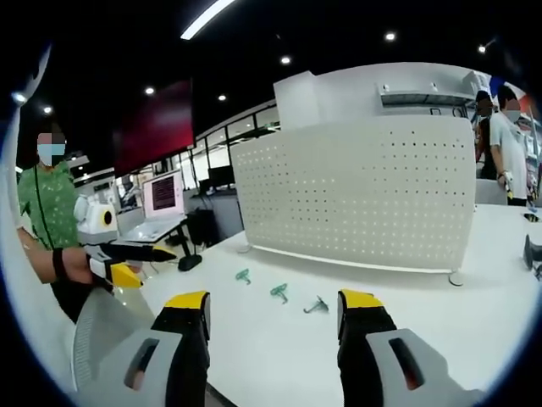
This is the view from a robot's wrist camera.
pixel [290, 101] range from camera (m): 2.568
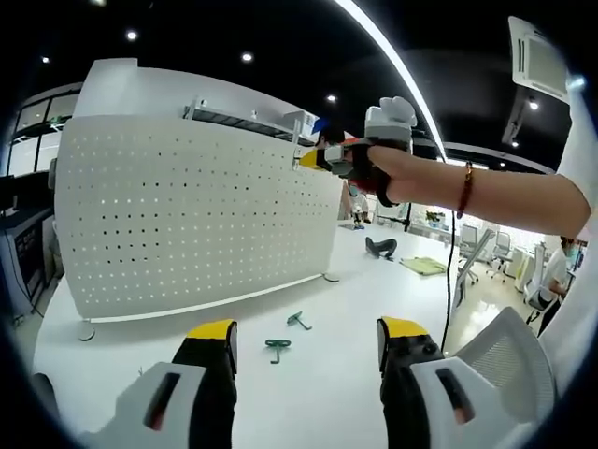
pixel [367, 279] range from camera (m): 0.648
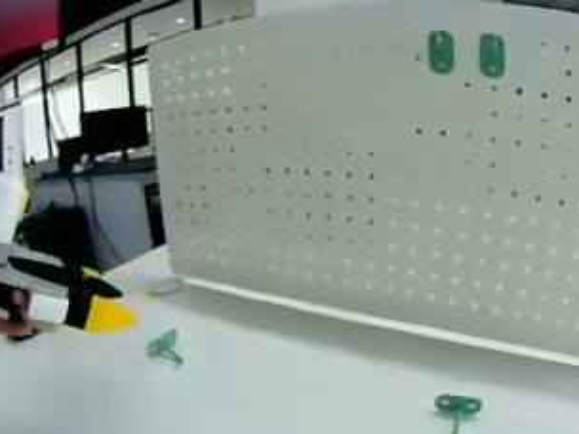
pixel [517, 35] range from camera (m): 0.319
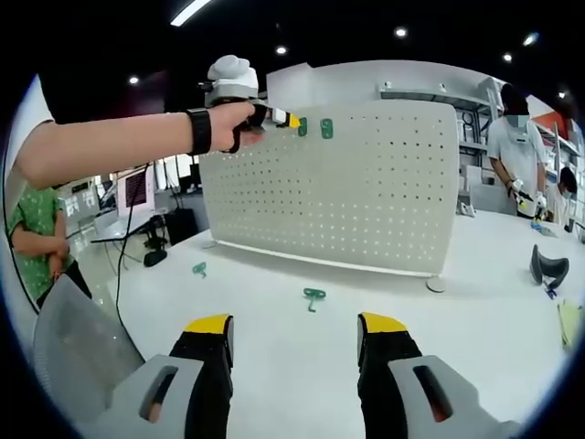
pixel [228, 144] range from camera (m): 0.236
